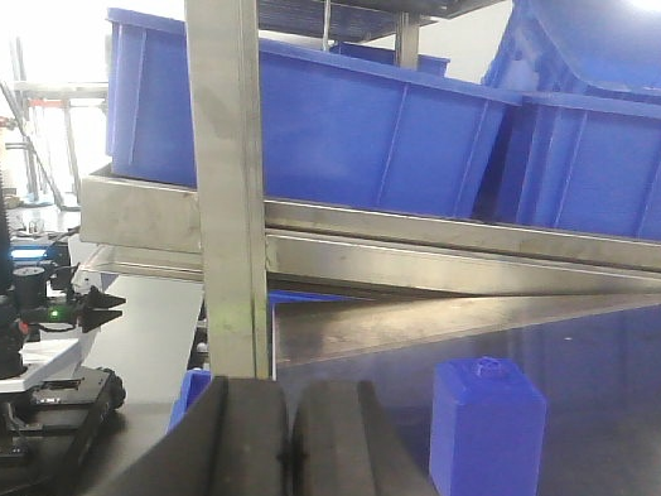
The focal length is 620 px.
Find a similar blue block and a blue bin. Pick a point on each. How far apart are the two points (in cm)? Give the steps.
Similar blue block: pixel (487, 428), depth ≈ 31.4 cm
Blue bin: pixel (594, 164), depth ≈ 69.4 cm
Gap in the image plane ≈ 31.7 cm
Depth gap = 69.4 - 31.4 = 38.0 cm
Distance = sqrt(gap in the image plane^2 + depth gap^2) = sqrt(31.7^2 + 38.0^2) = 49.5 cm
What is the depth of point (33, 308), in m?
1.213
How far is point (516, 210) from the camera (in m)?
0.731
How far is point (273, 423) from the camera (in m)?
0.097
